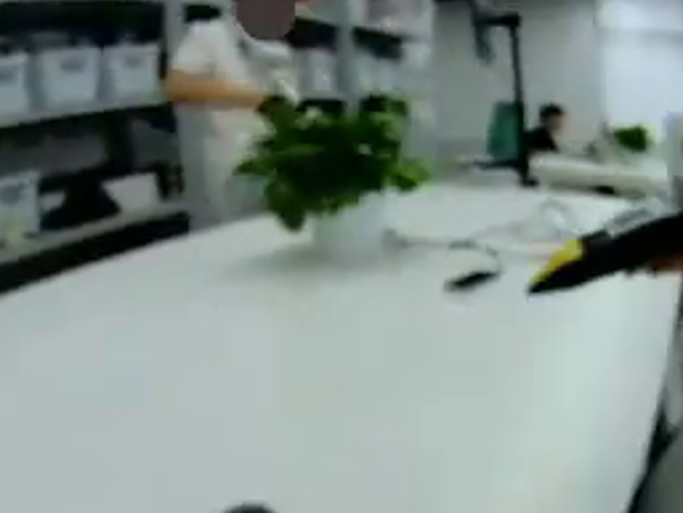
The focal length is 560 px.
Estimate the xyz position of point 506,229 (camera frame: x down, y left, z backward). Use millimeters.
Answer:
(-72, -383, -1288)

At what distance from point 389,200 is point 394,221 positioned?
0.406 meters

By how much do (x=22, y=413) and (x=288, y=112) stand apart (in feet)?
2.379

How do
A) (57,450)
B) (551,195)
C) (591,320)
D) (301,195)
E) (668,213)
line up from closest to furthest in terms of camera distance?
(668,213)
(57,450)
(591,320)
(301,195)
(551,195)

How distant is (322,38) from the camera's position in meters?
3.972

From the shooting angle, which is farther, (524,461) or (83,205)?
(83,205)

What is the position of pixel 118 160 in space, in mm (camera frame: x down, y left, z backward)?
(-592, 1249, -3046)

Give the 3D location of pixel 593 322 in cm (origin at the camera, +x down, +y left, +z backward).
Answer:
(7.5, -33.9, -70.2)

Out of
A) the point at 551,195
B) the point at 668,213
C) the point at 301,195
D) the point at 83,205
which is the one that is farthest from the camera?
the point at 83,205

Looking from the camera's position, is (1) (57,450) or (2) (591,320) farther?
(2) (591,320)

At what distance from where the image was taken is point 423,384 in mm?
557

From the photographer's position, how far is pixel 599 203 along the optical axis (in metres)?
1.733

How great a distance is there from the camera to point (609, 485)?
14.73 inches

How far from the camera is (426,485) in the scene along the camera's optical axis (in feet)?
1.292

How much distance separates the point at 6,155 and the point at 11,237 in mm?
585

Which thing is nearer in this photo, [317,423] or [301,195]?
[317,423]

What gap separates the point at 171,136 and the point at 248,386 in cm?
298.5

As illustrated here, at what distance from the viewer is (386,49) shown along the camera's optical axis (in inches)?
176.53

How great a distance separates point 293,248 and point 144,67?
1748 mm

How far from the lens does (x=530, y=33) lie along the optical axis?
5.117 metres

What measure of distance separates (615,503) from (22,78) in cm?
247.7

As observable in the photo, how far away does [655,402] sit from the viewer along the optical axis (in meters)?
0.492

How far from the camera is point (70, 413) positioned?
1.750 feet
